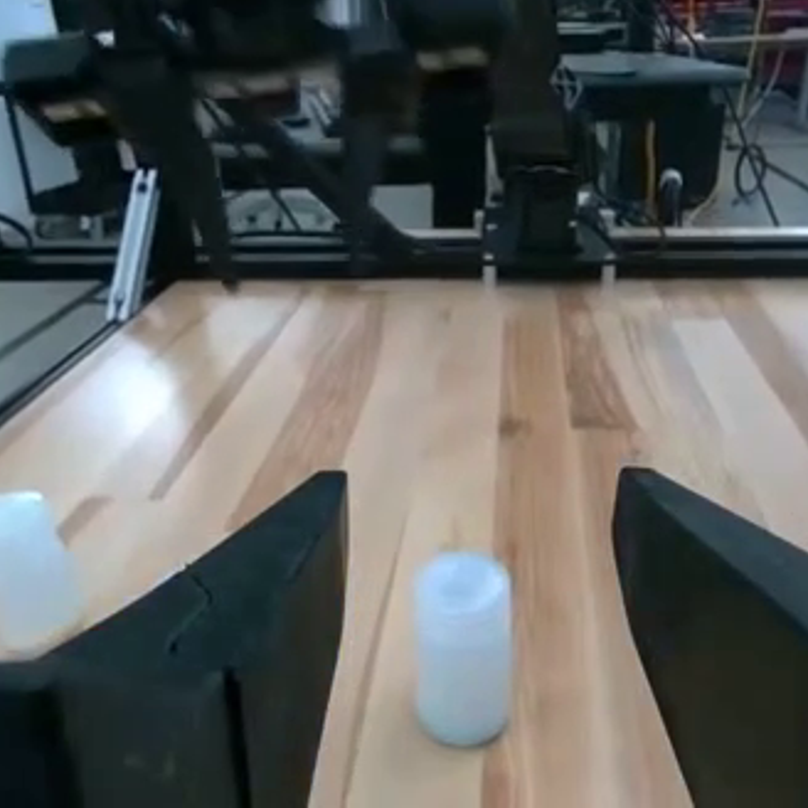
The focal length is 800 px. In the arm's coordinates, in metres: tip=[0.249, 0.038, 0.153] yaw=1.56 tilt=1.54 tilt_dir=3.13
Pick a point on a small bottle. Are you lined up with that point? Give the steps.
Small bottle: at (461, 585)
Where the gripper would land, going straight down: below the image
Offset right in the image ≈ 0.003 m
Offset up in the image ≈ 0.128 m
Image right, in the arm's axes = (cos(yaw), sin(yaw)) = (cos(1.56), sin(1.56)) = (0.011, 1.000)
Image up, in the arm's axes = (-sin(yaw), cos(yaw)) = (-1.000, 0.011)
Move = offset right × image right + offset up × image up = 0.003 × (0.011, 1.000) + 0.128 × (-1.000, 0.011) = (-0.128, 0.004) m
New position = tip + move = (0.249, 0.038) + (-0.128, 0.004) = (0.121, 0.042) m
Distance to move = √((-0.128)² + 0.004²) = 0.128 m
Lined up (within 0.02 m)? 0.128 ≥ 0.02, so no
